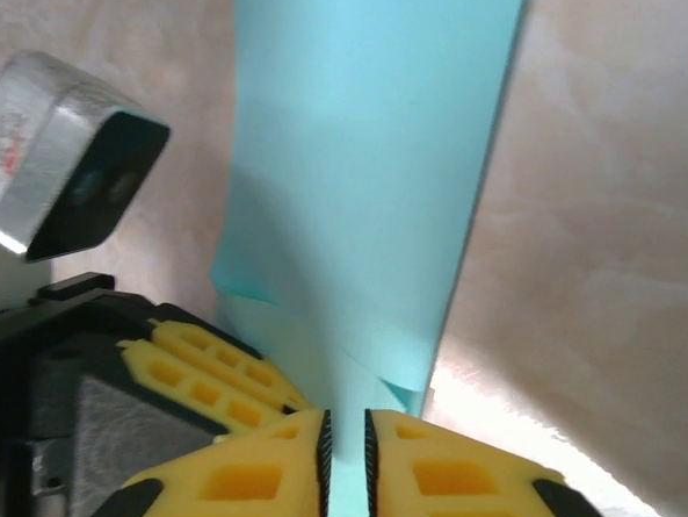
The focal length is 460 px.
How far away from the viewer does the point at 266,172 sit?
15.1 cm
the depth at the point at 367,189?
12.4 cm
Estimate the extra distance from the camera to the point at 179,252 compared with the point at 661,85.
11.7 cm
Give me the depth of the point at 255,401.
12.8 cm
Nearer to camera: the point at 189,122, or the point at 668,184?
the point at 668,184
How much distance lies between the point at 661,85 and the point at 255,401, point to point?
11.8 cm
